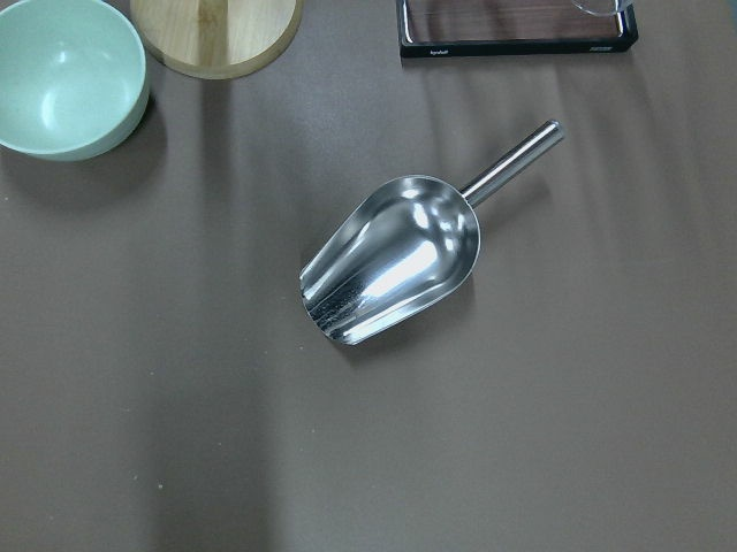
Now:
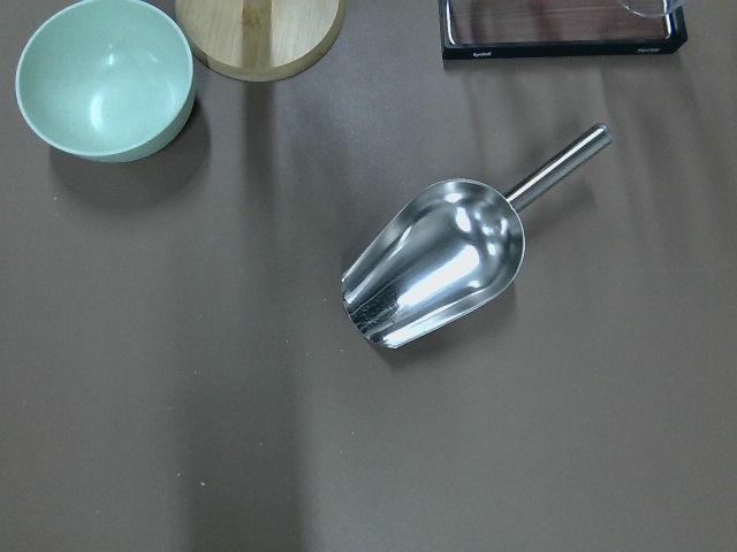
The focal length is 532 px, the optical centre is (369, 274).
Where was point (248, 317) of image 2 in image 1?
[206, 317]
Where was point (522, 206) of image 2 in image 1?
[477, 201]
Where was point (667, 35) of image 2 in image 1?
[619, 33]
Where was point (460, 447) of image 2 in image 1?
[420, 442]
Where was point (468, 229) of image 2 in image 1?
[425, 225]
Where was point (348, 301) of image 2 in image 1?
[307, 298]
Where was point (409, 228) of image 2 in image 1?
[367, 224]
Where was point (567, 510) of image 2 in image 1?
[526, 501]
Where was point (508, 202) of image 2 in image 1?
[463, 198]
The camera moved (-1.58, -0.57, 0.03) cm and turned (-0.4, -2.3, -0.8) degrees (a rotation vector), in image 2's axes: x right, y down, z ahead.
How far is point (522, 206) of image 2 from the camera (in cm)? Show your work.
Same point in image 1: (477, 201)
Lens distortion: small
With the camera's turn undone = (477, 201) rotated by (0.4, 2.3, 0.8) degrees = (501, 198)
Parallax in x = 501 - 522 = -21 px
Pixels from centre = 501 - 369 = 132 px
Depth = (focal length * move right - pixels from centre * move ahead) / parallax = (532 * (-1.58) - 132 * 0.03) / (-21) = (-840.56 - 3.96) / (-21) = -844.52 / (-21) = 40.2 cm
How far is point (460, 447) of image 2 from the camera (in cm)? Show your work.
Same point in image 1: (420, 442)
Lens distortion: small
With the camera's turn undone = (420, 442) rotated by (0.4, 2.3, 0.8) degrees = (439, 440)
Parallax in x = 439 - 460 = -21 px
Pixels from centre = 439 - 369 = 70 px
Depth = (focal length * move right - pixels from centre * move ahead) / parallax = (532 * (-1.58) - 70 * 0.03) / (-21) = (-840.56 - 2.1) / (-21) = -842.66 / (-21) = 40.1 cm
